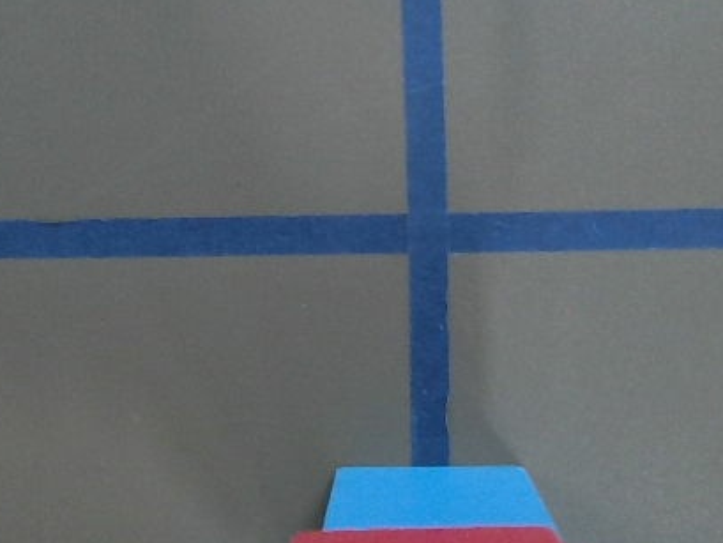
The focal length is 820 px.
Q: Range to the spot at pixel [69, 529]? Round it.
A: Approximately 22 centimeters
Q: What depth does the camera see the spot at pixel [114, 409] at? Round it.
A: Approximately 22 centimeters
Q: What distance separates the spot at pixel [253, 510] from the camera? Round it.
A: Approximately 22 centimeters
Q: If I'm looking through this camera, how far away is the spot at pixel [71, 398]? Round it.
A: Approximately 22 centimeters
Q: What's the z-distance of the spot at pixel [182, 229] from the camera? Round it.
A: Approximately 21 centimeters
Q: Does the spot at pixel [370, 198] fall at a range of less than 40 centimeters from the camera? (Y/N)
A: Y
